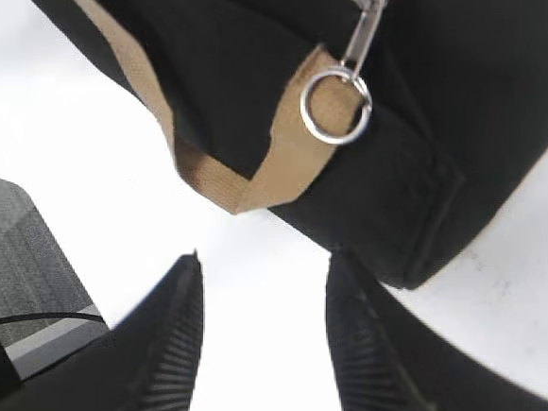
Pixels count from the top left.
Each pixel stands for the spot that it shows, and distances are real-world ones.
The direct distance between the spot at pixel (346, 334) and the spot at pixel (60, 42) works out to 42.9 centimeters.
The spot at pixel (124, 374) is at a depth of 6.9 centimeters.
Looking at the spot at pixel (503, 261) and the spot at pixel (251, 344), the camera sits closer to the spot at pixel (503, 261).
The spot at pixel (196, 179) lies at a distance from the spot at pixel (251, 344) of about 12.5 centimeters.
The nearer to the camera, of the spot at pixel (196, 179) and the spot at pixel (507, 401), is the spot at pixel (507, 401).
The spot at pixel (60, 42) sits 42.7 centimeters from the camera.
The estimated depth of the spot at pixel (346, 334) from the camera is 10.1 centimeters.
